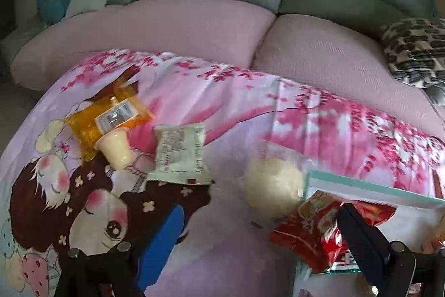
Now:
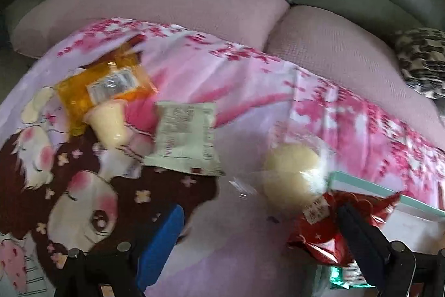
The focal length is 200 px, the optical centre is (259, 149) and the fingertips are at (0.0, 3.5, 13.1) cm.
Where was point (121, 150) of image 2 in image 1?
[128, 170]
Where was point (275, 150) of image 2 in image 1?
[259, 158]
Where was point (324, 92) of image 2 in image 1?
[306, 99]
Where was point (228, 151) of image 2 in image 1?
[217, 162]
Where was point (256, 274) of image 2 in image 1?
[248, 268]
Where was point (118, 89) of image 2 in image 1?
[121, 119]
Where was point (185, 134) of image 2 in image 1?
[179, 152]
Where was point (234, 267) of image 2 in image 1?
[228, 263]
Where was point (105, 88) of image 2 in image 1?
[109, 119]
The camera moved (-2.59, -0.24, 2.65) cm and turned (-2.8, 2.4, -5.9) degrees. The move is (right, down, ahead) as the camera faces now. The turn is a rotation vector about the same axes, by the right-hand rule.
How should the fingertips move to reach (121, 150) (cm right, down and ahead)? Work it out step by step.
Same point in image 1: (128, 170)
Lens distortion: too large to triangulate
Depth by eye ≈ 15.9 cm
Right of the camera ≈ -13.2 cm
Down from the camera ≈ 0.1 cm
From the fingertips = (right, down, depth) - fingertips = (-13.2, 0.1, 15.9) - (0.0, 3.5, 13.1) = (-13.2, -3.4, 2.8) cm
Between the fingers? no
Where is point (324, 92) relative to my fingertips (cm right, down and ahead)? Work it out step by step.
Same point in image 1: (306, 99)
Lens distortion: too large to triangulate
Depth by eye ≈ 28.3 cm
Right of the camera ≈ 9.9 cm
Down from the camera ≈ -8.7 cm
From the fingertips = (right, down, depth) - fingertips = (9.9, -8.7, 28.3) - (0.0, 3.5, 13.1) = (9.9, -12.2, 15.2) cm
Between the fingers? no
